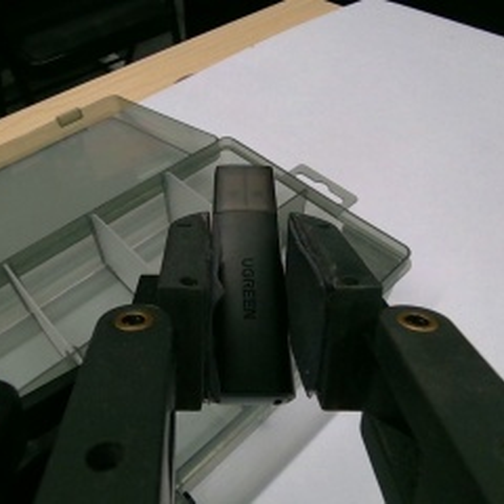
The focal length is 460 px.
**Tell me how far into the scene the black USB stick sits, measured from the camera. A rough figure will do. Tell me briefly.**
The distance from the camera to the black USB stick is 88 mm.

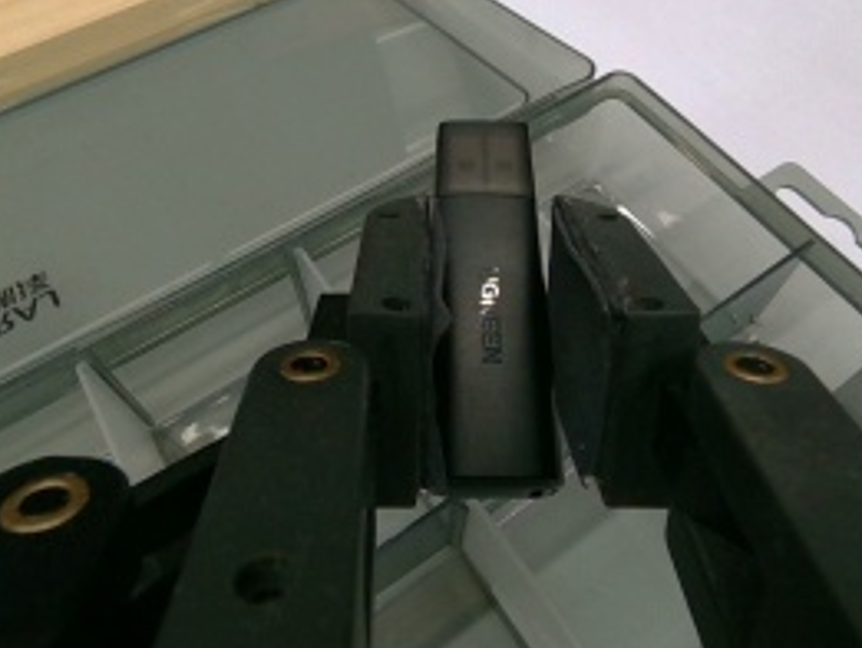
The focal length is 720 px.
**Tell me how far into the scene the black USB stick sits, measured from the camera. A rough figure will do. Tell me briefly.**
The distance from the camera to the black USB stick is 90 mm.

